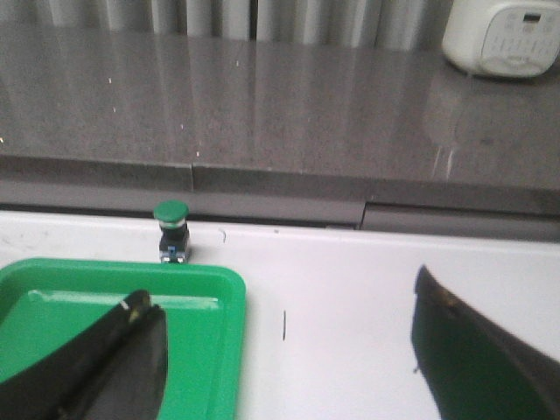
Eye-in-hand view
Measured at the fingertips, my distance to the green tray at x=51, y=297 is forty-three centimetres.
